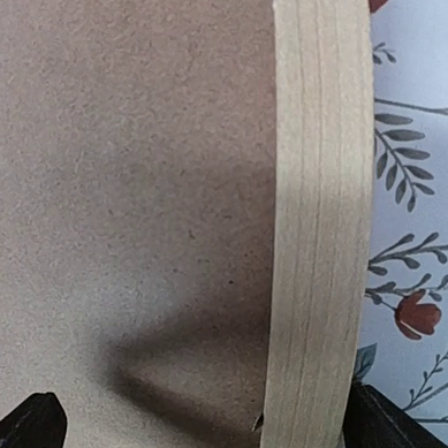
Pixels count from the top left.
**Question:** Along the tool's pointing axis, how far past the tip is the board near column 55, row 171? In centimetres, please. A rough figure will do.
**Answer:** 5

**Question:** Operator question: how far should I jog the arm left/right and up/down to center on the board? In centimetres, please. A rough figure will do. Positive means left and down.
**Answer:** (4, -5)

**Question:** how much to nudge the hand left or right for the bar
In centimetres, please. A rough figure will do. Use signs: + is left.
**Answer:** -2

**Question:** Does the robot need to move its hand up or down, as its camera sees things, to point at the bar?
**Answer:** up

